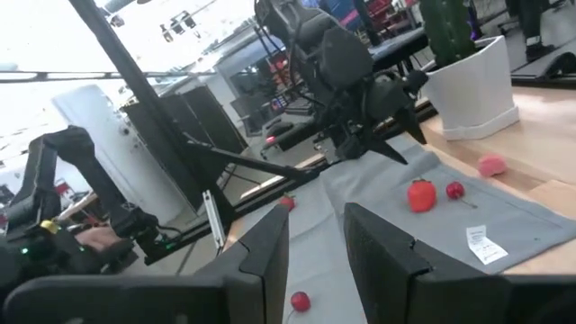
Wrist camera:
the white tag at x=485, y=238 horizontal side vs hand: Right.
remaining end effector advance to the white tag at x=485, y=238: 7.0 in.
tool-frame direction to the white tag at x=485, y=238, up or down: Down.
